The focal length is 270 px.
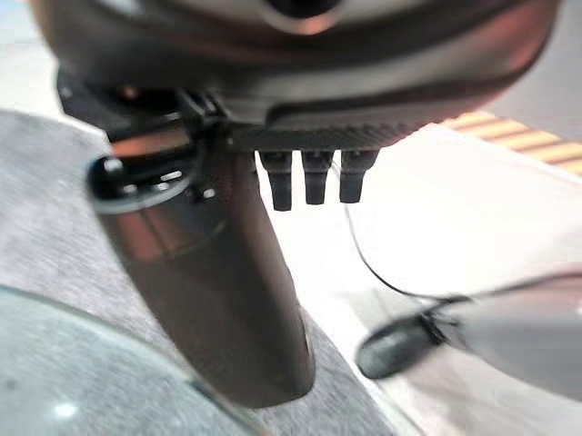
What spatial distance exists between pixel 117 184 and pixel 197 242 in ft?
0.064

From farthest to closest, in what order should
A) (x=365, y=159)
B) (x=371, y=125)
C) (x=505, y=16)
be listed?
(x=365, y=159)
(x=371, y=125)
(x=505, y=16)

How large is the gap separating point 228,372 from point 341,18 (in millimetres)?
86

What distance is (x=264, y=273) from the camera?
73 mm

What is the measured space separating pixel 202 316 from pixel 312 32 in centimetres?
6.4

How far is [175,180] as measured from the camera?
5.7 centimetres

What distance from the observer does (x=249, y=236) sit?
6.9cm

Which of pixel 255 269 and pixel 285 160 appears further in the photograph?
pixel 285 160

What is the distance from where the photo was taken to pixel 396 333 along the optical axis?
53.0 cm

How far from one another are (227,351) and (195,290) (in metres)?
0.022

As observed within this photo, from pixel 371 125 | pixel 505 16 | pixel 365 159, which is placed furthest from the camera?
pixel 365 159

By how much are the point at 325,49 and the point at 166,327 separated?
0.222 feet

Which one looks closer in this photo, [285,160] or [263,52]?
[263,52]

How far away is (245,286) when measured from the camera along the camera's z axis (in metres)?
0.071

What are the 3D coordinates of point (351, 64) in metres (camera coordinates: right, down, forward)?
(0.010, -0.028, 0.047)

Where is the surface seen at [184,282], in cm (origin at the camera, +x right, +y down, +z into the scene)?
(-2.4, 1.3, 6.3)

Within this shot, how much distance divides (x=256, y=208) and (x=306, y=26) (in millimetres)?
40

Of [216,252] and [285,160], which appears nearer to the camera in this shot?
[216,252]

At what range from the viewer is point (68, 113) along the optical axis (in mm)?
50

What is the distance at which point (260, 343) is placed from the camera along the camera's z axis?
3.12 inches

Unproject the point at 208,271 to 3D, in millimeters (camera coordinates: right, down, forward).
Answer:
(-19, 10, 64)

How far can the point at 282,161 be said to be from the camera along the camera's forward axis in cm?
11.8

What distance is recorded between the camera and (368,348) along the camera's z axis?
531 mm
